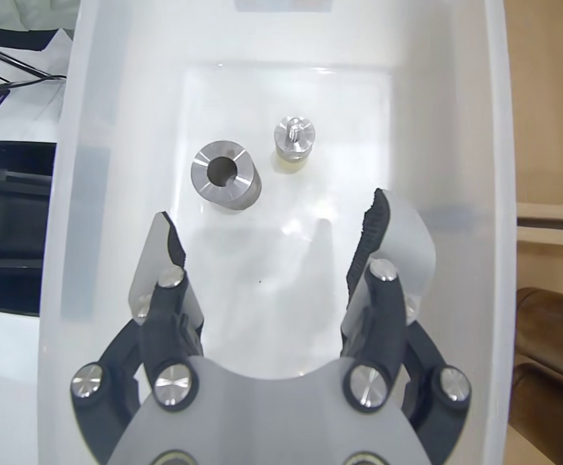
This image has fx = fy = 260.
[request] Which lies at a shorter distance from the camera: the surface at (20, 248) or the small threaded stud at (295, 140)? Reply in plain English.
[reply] The small threaded stud at (295, 140) is closer.
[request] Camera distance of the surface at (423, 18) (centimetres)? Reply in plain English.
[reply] I'd say 13.9 centimetres.
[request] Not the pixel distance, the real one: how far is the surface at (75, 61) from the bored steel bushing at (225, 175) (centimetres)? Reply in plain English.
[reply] Just about 9.3 centimetres.
